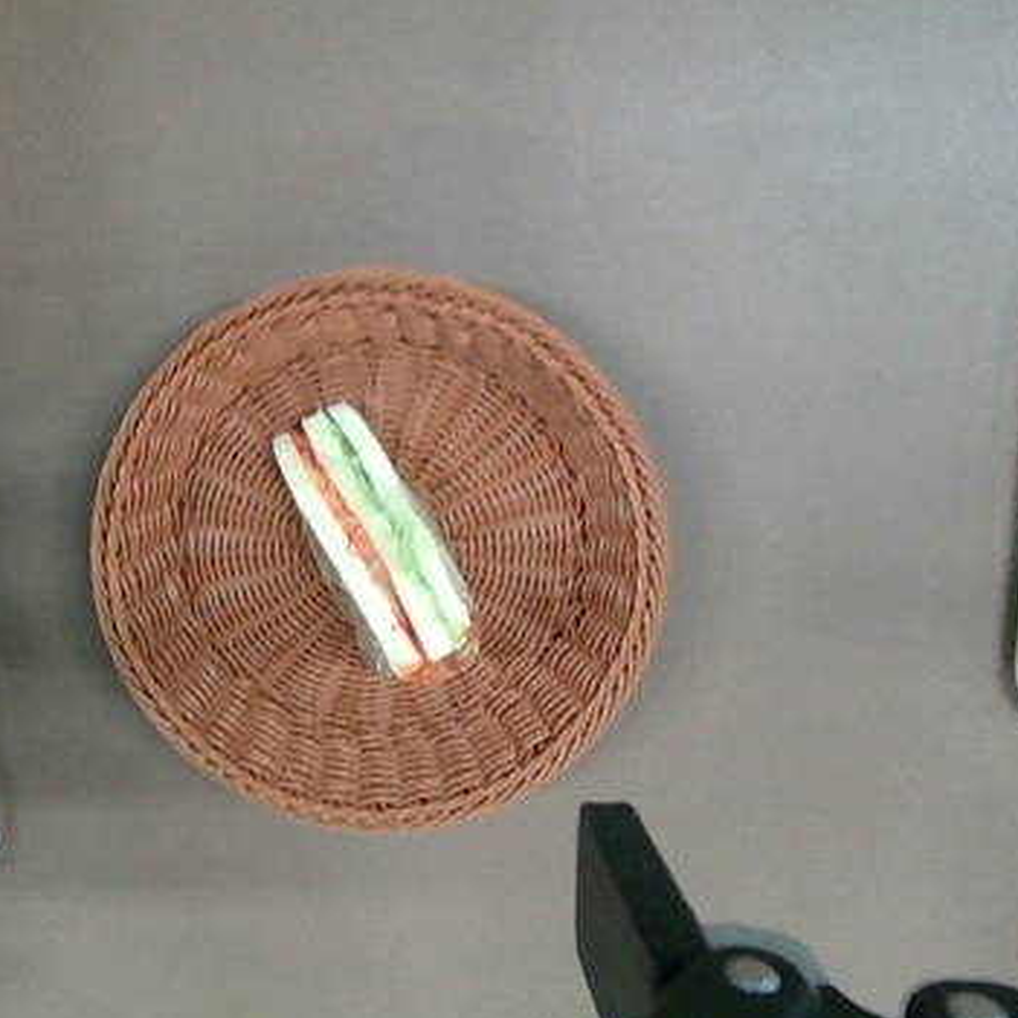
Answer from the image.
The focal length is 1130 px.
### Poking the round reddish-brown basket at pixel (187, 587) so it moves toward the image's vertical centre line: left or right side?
left

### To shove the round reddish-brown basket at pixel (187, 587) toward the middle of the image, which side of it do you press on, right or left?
left

